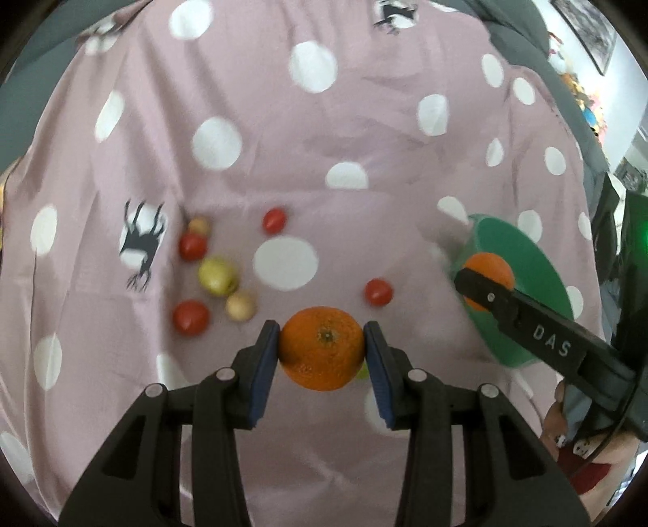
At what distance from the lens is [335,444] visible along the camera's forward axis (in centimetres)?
15.7

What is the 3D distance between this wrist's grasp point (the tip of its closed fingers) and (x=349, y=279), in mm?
139

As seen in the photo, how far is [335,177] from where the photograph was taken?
356 millimetres

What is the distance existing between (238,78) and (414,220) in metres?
0.296

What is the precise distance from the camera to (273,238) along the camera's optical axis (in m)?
0.280

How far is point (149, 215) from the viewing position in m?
0.227

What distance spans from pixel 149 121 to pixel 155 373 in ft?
0.928

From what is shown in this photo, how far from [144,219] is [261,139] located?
0.183 meters

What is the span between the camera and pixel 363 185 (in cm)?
37.1

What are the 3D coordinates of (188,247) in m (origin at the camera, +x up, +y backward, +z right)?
(0.018, -0.223, -0.137)

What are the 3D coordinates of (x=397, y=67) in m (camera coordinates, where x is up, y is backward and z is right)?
(0.274, -0.252, 0.101)

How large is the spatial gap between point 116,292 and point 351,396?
252mm

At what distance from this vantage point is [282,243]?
279 millimetres

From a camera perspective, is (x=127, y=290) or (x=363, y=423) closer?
(x=363, y=423)

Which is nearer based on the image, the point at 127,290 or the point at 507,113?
the point at 127,290

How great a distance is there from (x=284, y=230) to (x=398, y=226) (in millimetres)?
139

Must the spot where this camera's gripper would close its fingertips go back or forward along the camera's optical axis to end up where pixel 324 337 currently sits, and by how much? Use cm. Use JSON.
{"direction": "back", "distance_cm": 2.8}

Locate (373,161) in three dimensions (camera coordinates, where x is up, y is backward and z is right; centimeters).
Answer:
(16.2, -35.9, 7.6)

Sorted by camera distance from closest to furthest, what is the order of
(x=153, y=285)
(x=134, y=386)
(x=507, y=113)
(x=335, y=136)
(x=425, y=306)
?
(x=134, y=386), (x=153, y=285), (x=425, y=306), (x=335, y=136), (x=507, y=113)

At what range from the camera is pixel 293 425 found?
16.3 centimetres

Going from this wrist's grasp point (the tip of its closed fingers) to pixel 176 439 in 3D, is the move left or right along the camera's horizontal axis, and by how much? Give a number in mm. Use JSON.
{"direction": "left", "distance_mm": 48}

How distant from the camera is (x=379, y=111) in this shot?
0.977 feet

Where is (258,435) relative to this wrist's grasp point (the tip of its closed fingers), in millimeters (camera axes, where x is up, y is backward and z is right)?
(-94, -22, -50)

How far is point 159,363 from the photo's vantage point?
0.144 metres

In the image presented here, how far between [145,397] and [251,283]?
18.2 cm

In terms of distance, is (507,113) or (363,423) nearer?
(363,423)

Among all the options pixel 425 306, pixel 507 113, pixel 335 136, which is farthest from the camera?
pixel 507 113
